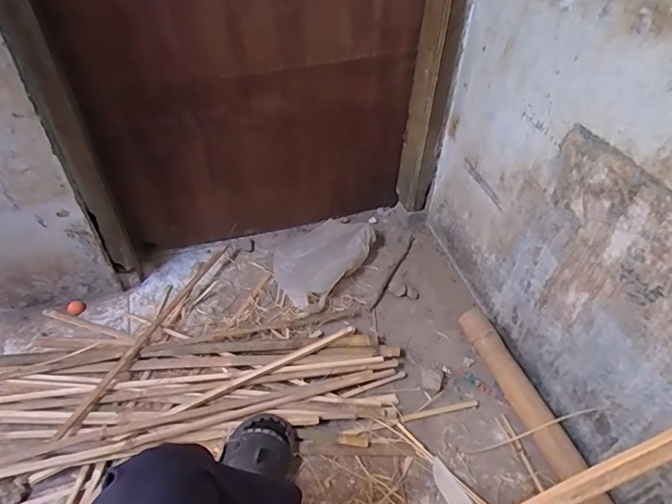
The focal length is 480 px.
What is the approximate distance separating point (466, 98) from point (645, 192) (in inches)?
21.10

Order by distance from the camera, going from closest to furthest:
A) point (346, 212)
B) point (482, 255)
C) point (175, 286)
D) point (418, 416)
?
point (418, 416) → point (482, 255) → point (175, 286) → point (346, 212)

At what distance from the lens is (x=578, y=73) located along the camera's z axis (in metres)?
0.846

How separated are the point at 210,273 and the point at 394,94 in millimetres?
713

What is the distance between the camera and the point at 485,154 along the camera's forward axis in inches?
45.87

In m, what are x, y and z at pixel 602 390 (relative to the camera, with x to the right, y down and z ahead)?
(0.508, 0.266, 0.927)

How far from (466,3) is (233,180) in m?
0.684

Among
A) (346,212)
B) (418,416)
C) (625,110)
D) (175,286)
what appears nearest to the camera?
(625,110)

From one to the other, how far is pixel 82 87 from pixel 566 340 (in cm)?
111.2

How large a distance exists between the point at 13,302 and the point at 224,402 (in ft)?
2.283

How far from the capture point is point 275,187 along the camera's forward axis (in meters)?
1.325

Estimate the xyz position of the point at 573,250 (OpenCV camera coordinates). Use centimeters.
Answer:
(45.3, -0.2, 93.0)

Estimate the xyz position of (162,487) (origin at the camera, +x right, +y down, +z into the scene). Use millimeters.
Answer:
(-164, 223, 444)

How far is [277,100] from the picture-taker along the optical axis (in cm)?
117.5

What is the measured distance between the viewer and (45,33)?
0.857 m

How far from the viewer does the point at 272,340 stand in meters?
1.201

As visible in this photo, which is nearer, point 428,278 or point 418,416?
point 418,416

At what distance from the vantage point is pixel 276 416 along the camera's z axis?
1033mm

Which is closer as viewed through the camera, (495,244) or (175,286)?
(495,244)

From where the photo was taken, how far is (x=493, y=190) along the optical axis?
114.5 cm

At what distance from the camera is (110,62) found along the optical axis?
1007 millimetres

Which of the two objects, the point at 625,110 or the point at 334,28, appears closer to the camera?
the point at 625,110

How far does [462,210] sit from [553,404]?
53.8 centimetres
